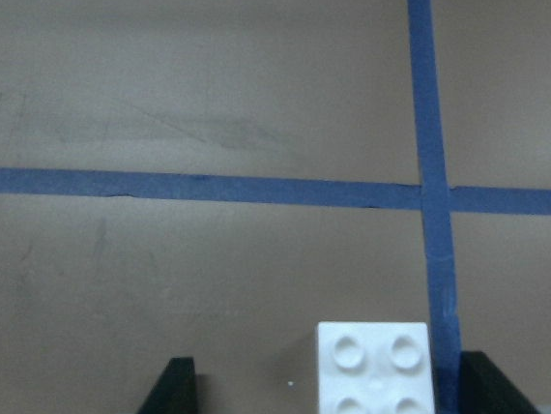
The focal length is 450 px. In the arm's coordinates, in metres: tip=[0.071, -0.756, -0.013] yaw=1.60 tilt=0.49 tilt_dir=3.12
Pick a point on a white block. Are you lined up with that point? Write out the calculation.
White block: at (375, 370)
Where the gripper would land: (323, 368)
Offset right in the image ≈ 0.012 m
Offset up in the image ≈ -0.002 m
Image right, in the arm's axes = (cos(yaw), sin(yaw)) = (cos(1.60), sin(1.60)) = (-0.029, 1.000)
Image up, in the arm's axes = (-sin(yaw), cos(yaw)) = (-1.000, -0.029)
Move = offset right × image right + offset up × image up = 0.012 × (-0.029, 1.000) + (-0.002) × (-1.000, -0.029) = (0.002, 0.012) m
Target = tip + move = (0.071, -0.756) + (0.002, 0.012) = (0.073, -0.744) m
Length of the move = √(0.002² + 0.012²) = 0.012 m
Lined up (within 0.02 m)? 0.012 < 0.02, so yes
